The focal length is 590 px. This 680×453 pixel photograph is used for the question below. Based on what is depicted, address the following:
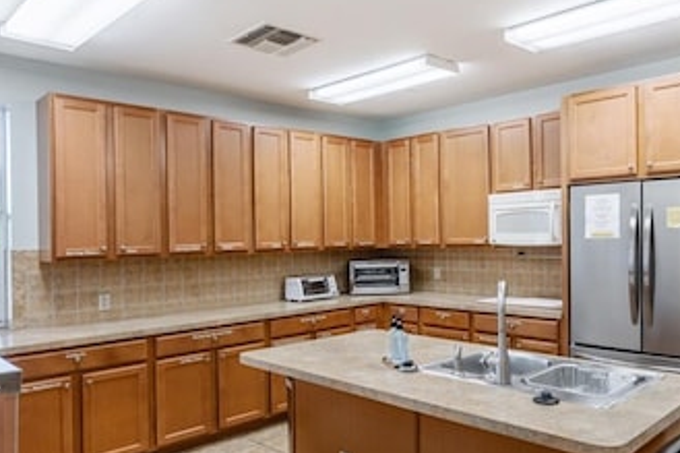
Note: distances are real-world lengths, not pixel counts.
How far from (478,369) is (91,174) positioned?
2.97 m

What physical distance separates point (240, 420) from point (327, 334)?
1049 mm

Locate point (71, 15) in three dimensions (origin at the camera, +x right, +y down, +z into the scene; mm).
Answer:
(-1349, -1055, 3271)

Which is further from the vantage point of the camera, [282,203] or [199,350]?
[282,203]

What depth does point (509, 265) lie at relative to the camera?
5.28 m

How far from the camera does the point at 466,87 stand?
5.11 metres

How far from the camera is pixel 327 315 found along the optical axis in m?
5.11

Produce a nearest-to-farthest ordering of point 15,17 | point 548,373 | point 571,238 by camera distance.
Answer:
point 548,373 < point 15,17 < point 571,238

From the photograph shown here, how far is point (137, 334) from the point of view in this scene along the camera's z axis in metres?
4.02

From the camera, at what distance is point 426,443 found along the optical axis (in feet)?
7.74

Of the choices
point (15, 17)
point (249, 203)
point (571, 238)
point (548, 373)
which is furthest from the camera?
point (249, 203)

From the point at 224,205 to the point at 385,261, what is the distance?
1.94m

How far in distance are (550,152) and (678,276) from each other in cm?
159

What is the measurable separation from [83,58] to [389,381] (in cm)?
327

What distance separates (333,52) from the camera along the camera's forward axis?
4181 mm

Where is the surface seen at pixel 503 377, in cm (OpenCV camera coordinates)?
(68, 63, 234)

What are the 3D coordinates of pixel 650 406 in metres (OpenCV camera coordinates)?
(1.09, 0.63, 1.92)

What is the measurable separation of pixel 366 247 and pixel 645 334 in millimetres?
3142

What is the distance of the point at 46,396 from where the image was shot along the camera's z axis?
11.9 ft

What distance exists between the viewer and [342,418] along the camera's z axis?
2802 mm

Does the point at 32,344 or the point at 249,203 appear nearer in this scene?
the point at 32,344

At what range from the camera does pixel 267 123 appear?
5.62 metres

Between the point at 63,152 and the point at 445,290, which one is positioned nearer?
the point at 63,152
